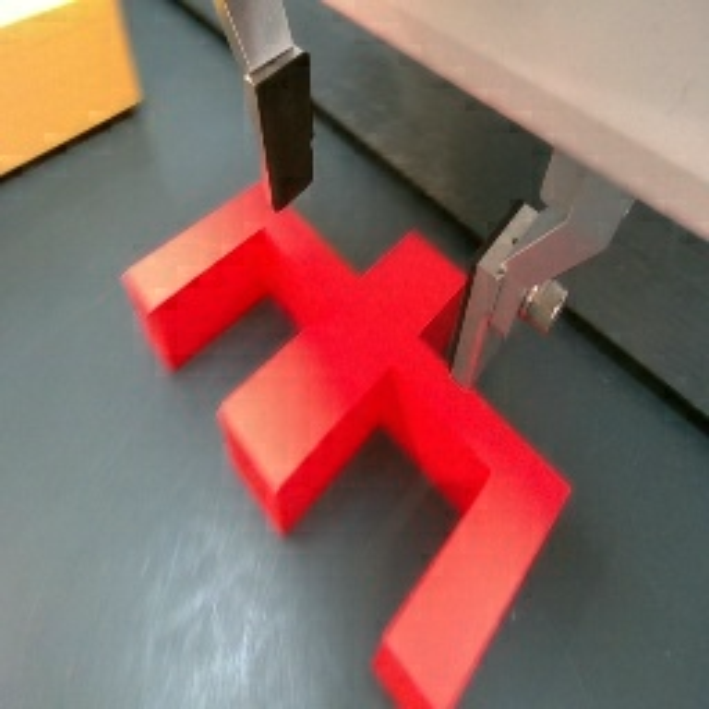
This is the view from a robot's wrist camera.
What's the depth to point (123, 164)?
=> It's roughly 9.6 inches from the lens.
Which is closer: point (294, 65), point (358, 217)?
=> That's point (294, 65).
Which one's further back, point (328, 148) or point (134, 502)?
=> Farther: point (328, 148)
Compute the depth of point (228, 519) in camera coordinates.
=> Point (228, 519) sits about 6.1 inches away.
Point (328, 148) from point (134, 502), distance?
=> 7.2 inches or so.
